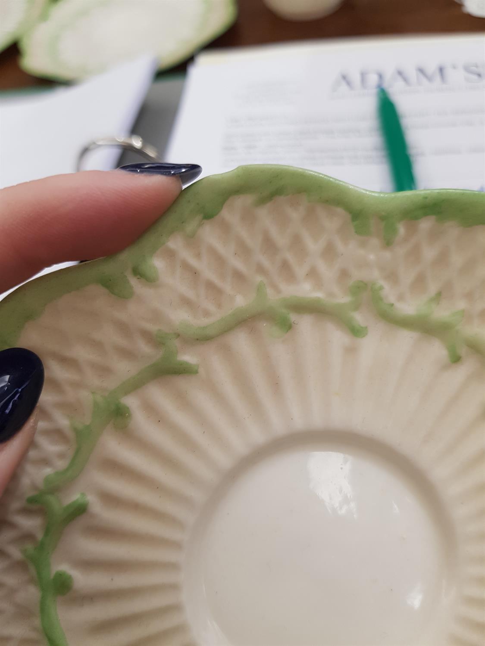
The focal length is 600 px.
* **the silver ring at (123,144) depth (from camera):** 22.5 cm.
